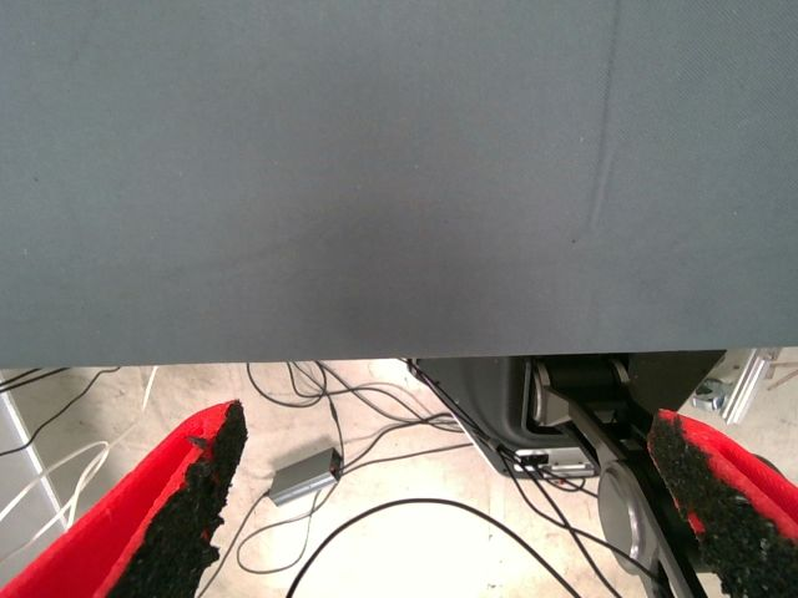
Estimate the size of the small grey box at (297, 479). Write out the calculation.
Real span ≈ 22.9 cm
Edges: (269, 491), (341, 462)
Apparent span = √((341 - 269)² + (491 - 462)²) = 78 px
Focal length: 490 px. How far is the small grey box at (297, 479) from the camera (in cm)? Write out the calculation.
Depth = focal length · real span / apparent span = 490 · 22.9 / 78 = 143.9 cm
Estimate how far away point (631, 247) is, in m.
0.249
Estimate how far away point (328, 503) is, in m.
1.582
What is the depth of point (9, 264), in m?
0.246
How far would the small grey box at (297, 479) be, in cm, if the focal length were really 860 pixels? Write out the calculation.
Depth = focal length · real span / apparent span = 860 · 22.9 / 78 = 252.5 cm
